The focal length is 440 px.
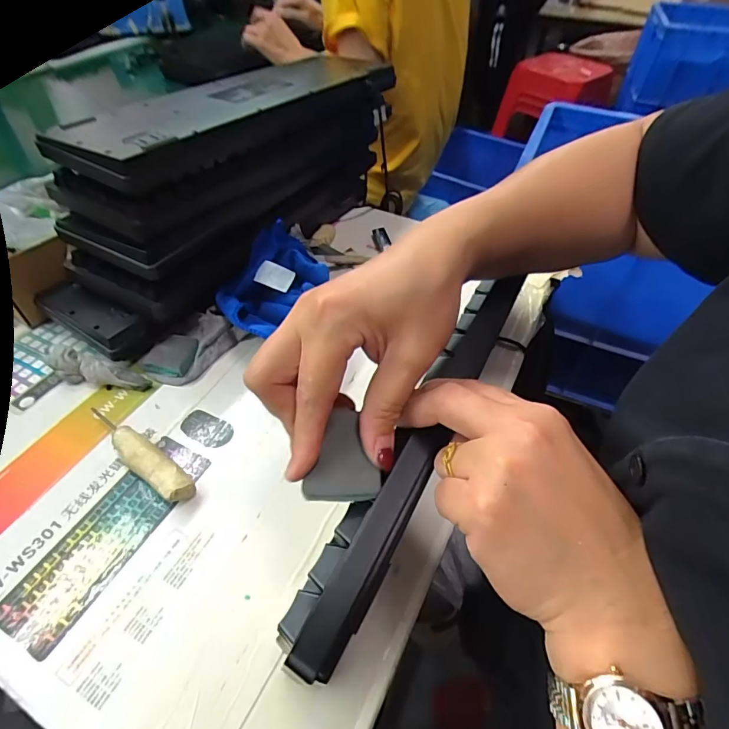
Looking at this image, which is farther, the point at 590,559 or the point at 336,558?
the point at 336,558

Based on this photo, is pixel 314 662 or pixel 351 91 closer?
pixel 314 662

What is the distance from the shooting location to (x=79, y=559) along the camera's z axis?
0.331 meters

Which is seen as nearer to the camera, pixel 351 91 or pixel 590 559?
pixel 590 559

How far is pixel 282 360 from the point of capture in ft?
0.714

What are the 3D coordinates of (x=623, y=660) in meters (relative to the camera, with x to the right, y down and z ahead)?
(0.093, 0.106, 0.159)

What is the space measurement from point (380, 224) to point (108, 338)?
42.2 cm

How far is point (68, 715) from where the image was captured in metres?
0.271

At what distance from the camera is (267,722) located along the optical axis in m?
0.270

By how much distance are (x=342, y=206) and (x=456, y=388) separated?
473 millimetres

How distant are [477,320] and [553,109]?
0.711m

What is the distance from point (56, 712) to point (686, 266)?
1.653 ft

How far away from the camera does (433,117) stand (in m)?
0.995

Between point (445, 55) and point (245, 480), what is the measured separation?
865mm

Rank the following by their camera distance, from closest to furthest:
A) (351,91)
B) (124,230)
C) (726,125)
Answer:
(726,125)
(124,230)
(351,91)

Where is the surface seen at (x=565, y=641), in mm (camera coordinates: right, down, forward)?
(78, 107, 170)

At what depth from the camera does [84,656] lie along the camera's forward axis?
0.290 m

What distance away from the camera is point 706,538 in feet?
0.485

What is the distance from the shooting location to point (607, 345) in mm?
724

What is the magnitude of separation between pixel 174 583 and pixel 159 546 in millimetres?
32

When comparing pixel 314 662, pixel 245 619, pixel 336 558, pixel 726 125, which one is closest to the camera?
pixel 314 662

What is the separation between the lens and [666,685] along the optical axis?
0.153 metres

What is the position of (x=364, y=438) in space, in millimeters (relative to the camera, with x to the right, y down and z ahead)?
(0, 39, 231)
